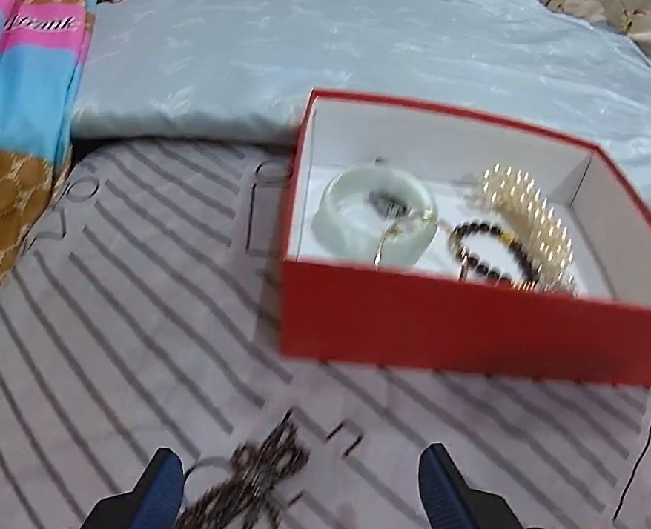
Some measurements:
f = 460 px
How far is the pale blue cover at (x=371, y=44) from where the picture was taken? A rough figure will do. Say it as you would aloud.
forty-eight centimetres
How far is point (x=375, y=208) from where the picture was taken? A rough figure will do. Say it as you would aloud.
thirty-one centimetres
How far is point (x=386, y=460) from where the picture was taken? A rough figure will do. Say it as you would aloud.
eighteen centimetres
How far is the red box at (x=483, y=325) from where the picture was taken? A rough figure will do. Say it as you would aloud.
nineteen centimetres
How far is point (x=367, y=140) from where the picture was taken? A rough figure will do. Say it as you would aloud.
thirty-three centimetres
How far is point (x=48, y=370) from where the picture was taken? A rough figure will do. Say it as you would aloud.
nineteen centimetres
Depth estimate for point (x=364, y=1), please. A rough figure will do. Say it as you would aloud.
sixty-eight centimetres
